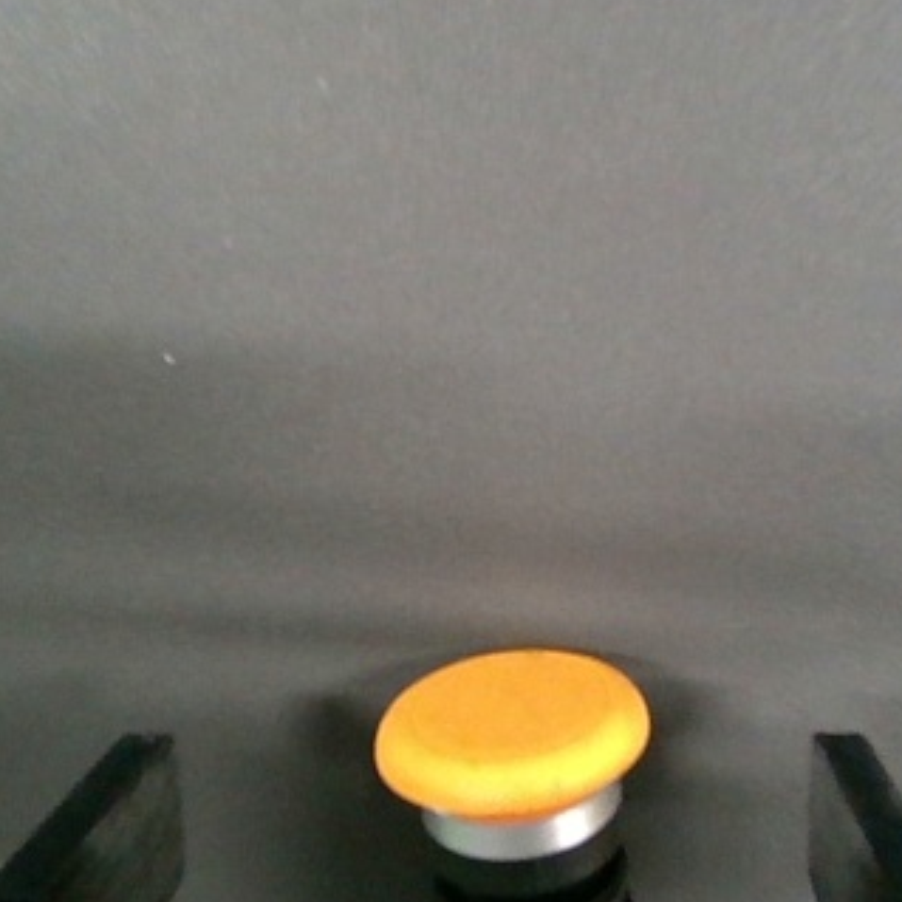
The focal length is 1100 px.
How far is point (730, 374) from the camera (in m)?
0.17
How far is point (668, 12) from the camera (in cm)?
16.1
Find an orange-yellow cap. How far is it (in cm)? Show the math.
Position in the image: (510, 733)
Opposite edges: (377, 736), (648, 736)
Size in the image = 648 − 377 = 271 px
Real size ≈ 3.8 cm
Distance = focal length × real size ÷ size in the image = 1100 × 3.8 ÷ 271 = 15.4 cm
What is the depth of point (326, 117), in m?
0.16
